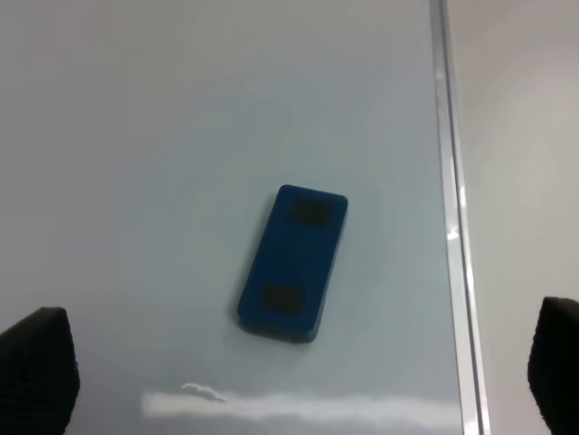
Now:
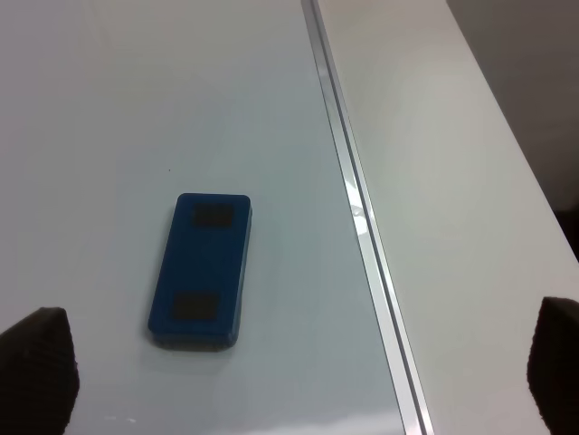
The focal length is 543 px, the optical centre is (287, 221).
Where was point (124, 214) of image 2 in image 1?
[228, 196]
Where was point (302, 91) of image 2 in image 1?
[414, 94]
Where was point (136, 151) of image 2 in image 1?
[245, 136]
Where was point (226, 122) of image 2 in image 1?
[334, 118]
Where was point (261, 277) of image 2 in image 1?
[348, 279]
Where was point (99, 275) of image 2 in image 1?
[200, 251]
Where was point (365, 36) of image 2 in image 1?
[487, 42]
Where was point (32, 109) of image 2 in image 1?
[154, 81]
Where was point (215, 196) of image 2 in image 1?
[316, 193]
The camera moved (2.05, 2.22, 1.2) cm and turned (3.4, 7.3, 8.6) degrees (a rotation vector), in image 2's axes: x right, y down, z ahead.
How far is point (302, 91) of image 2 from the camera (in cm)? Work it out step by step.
In image 1: (414, 94)
Lens distortion: small
With the camera's turn undone = (414, 94) rotated by (-3.4, -7.3, -8.6) degrees = (325, 118)
Disparity in y = 118 - 91 = 27 px
Pixels from centre = 118 - 221 = -103 px
Depth = (focal length * move down - pixels from centre * move ahead) / disparity = (543 * 2.22 - (-103) * 1.2) / 27 = (1205.46 - (-123.6)) / 27 = 1329.06 / 27 = 49.2 cm
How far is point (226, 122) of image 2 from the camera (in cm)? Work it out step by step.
In image 1: (334, 118)
Lens distortion: small
With the camera's turn undone = (334, 118) rotated by (-3.4, -7.3, -8.6) degrees = (251, 150)
Disparity in y = 150 - 122 = 28 px
Pixels from centre = 150 - 221 = -71 px
Depth = (focal length * move down - pixels from centre * move ahead) / disparity = (543 * 2.22 - (-71) * 1.2) / 28 = (1205.46 - (-85.2)) / 28 = 1290.66 / 28 = 46.1 cm
